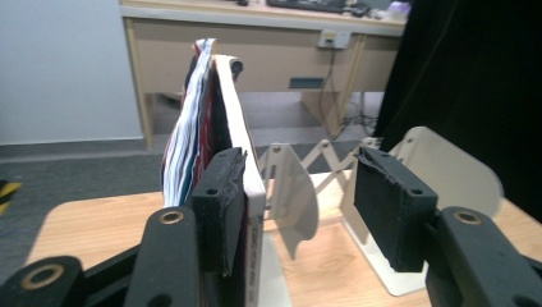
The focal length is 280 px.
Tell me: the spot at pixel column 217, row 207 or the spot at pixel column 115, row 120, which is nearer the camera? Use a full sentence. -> Looking at the spot at pixel column 217, row 207 and the spot at pixel column 115, row 120, the camera sits closer to the spot at pixel column 217, row 207.
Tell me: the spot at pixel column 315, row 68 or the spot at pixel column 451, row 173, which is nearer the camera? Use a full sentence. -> Looking at the spot at pixel column 315, row 68 and the spot at pixel column 451, row 173, the camera sits closer to the spot at pixel column 451, row 173.
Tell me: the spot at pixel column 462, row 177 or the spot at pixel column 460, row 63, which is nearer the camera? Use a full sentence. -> Looking at the spot at pixel column 462, row 177 and the spot at pixel column 460, row 63, the camera sits closer to the spot at pixel column 462, row 177.
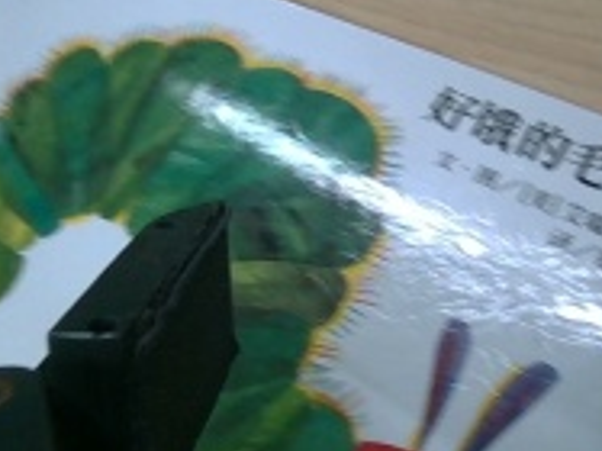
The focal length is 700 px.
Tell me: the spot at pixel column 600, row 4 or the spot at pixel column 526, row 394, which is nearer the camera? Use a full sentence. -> Looking at the spot at pixel column 600, row 4 and the spot at pixel column 526, row 394, the camera sits closer to the spot at pixel column 526, row 394.
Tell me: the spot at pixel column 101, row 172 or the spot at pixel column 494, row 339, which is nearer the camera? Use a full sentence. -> Looking at the spot at pixel column 101, row 172 and the spot at pixel column 494, row 339, the camera sits closer to the spot at pixel column 494, row 339.
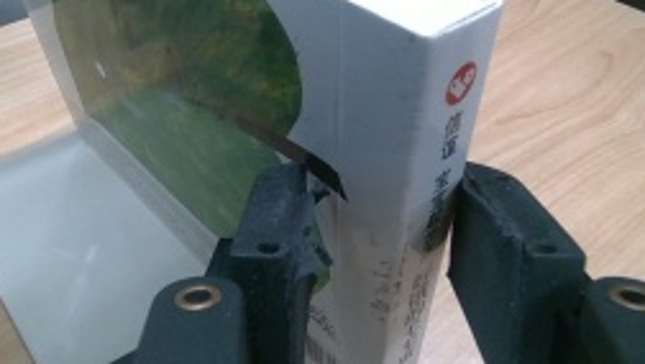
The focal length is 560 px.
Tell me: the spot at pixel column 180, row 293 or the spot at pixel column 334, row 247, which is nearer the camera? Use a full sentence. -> Looking at the spot at pixel column 180, row 293 and the spot at pixel column 334, row 247, the camera sits closer to the spot at pixel column 180, row 293.
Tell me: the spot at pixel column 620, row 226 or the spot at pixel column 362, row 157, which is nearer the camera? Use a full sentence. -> Looking at the spot at pixel column 620, row 226 and the spot at pixel column 362, row 157, the camera sits closer to the spot at pixel column 362, row 157.
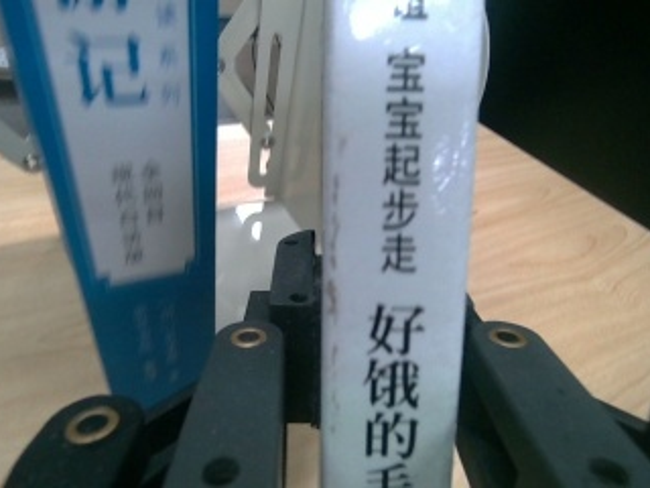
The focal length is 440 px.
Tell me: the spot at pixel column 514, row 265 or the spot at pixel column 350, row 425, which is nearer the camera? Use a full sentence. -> Looking at the spot at pixel column 514, row 265 and the spot at pixel column 350, row 425, the camera sits closer to the spot at pixel column 350, row 425.
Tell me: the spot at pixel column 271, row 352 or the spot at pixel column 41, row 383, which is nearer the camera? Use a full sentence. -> Looking at the spot at pixel column 271, row 352 and the spot at pixel column 41, row 383, the camera sits closer to the spot at pixel column 271, row 352.
